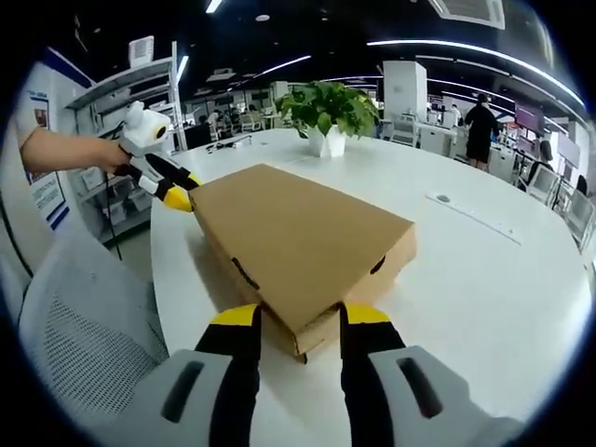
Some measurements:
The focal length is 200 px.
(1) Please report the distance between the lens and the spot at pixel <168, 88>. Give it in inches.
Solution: about 84 inches
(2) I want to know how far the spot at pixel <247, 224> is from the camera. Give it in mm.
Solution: about 178 millimeters
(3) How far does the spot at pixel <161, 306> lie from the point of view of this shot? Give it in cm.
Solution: about 20 centimeters
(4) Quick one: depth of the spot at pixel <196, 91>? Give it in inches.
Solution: about 190 inches
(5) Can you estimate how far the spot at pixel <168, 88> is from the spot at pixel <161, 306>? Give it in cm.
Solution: about 355 centimeters
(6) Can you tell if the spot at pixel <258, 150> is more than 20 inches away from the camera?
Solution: yes
